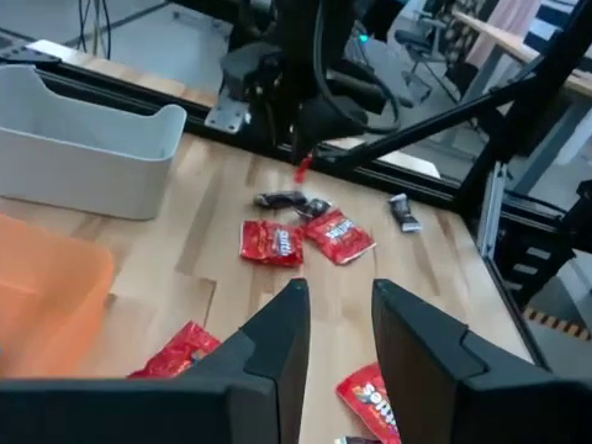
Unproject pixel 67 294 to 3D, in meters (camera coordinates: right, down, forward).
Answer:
(-0.182, 0.057, 0.320)

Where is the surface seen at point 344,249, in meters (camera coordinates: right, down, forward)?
(0.059, 0.034, 0.488)

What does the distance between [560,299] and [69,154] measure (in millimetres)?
2394

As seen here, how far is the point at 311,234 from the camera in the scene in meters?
0.489

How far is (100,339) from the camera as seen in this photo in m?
0.309

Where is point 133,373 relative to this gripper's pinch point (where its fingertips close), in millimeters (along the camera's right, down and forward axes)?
(-130, 90, 181)

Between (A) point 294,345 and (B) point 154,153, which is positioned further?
(B) point 154,153

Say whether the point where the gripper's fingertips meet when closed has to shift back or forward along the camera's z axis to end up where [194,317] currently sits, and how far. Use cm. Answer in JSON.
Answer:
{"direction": "forward", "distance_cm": 24.2}

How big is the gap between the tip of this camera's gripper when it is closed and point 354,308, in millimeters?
321

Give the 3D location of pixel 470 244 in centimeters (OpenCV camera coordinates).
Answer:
(26.6, 3.5, 60.0)

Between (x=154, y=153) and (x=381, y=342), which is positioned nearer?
(x=381, y=342)

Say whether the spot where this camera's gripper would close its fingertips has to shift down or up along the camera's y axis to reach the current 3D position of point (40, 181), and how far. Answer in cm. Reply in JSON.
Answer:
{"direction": "up", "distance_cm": 5.8}

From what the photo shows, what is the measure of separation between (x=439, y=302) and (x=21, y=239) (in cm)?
42.0

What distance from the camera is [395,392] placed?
8.6cm

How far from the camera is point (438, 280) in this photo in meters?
0.503

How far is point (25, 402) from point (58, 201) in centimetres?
42.1

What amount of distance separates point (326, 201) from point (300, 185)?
0.151 ft

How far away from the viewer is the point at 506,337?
0.455 metres

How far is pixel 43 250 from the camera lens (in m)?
0.300

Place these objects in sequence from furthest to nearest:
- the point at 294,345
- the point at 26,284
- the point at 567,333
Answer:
the point at 567,333 → the point at 26,284 → the point at 294,345

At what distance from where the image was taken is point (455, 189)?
67.8cm

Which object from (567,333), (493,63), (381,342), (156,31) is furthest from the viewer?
(156,31)

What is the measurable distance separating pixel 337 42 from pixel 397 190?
360 mm

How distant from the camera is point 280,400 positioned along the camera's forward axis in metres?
0.060

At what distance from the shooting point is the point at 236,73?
0.373 meters

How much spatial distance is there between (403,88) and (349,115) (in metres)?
0.680
